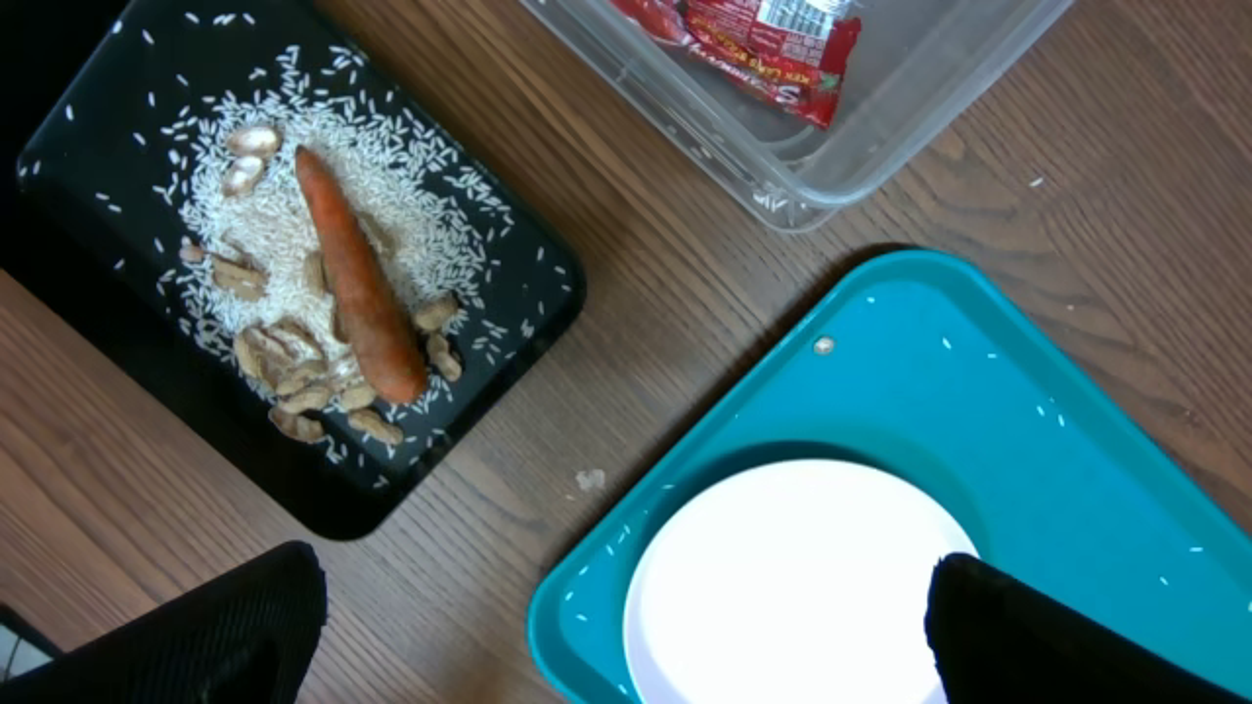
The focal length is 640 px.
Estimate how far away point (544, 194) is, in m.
0.31
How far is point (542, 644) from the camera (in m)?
0.34
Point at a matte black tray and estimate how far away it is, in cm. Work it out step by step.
Position in the image: (71, 237)
Edge pixels: (117, 362), (372, 65)
Size in the image = sqrt((372 - 117)^2 + (362 - 65)^2) = 391 px
Real size: about 19.2 cm
Depth = focal length * real size / size in the image = 640 * 19.2 / 391 = 31.4 cm
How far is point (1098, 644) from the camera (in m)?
0.07
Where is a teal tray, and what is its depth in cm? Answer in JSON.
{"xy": [945, 399], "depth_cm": 31.8}
